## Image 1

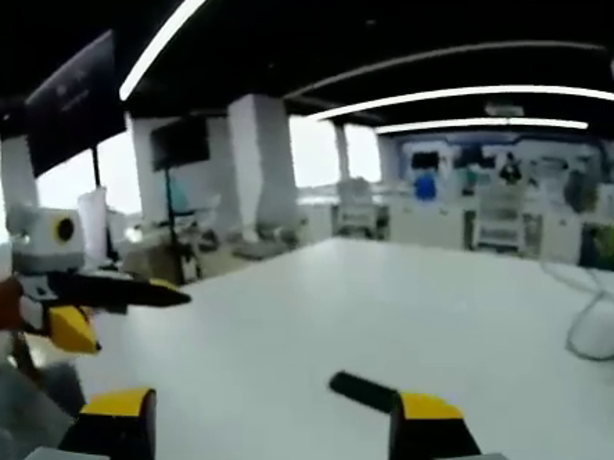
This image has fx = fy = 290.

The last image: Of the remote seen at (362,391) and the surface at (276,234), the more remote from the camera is the surface at (276,234).
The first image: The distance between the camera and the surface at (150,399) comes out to 82 millimeters.
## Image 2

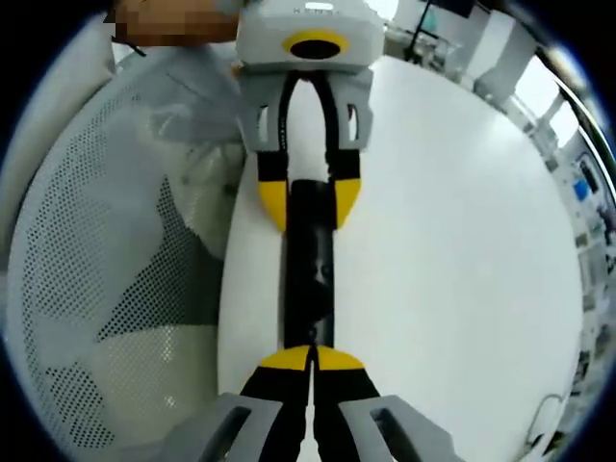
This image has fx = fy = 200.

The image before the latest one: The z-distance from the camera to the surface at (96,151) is 825 millimeters.
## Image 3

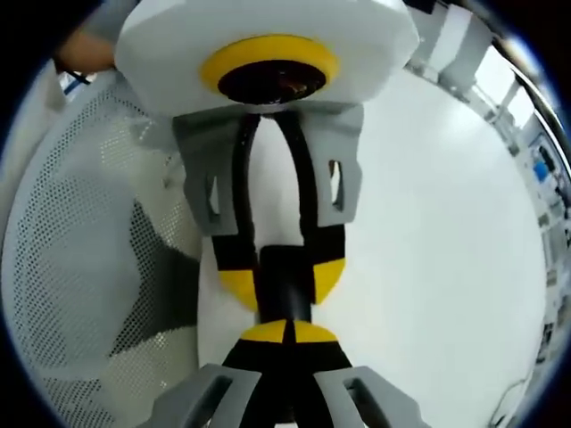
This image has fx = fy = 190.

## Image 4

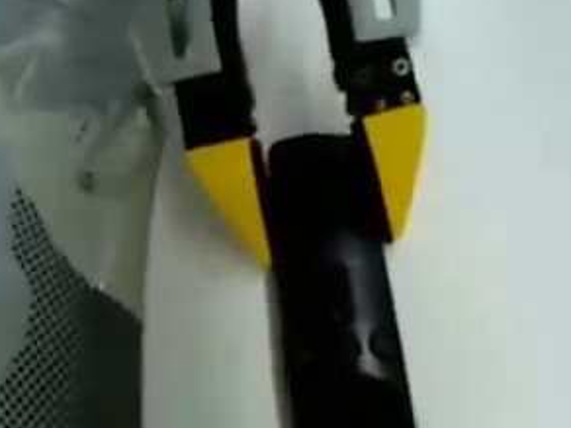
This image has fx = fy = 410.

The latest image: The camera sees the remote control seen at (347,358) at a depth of 119 millimeters.
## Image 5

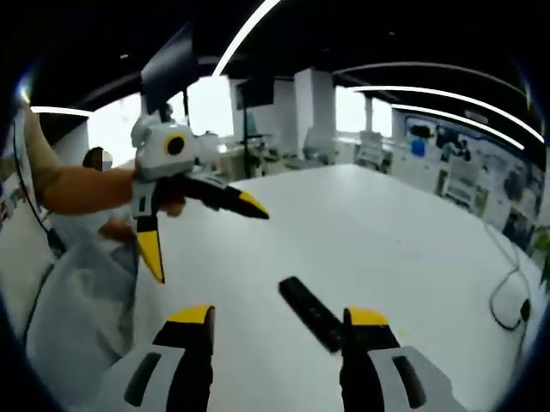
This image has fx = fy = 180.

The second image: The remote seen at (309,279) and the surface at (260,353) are 73 millimeters apart.
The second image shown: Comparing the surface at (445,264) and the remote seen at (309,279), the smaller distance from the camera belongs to the remote seen at (309,279).
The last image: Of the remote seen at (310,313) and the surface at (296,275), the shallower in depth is the remote seen at (310,313).
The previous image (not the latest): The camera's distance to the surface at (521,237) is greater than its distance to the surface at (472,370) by 20 millimeters.
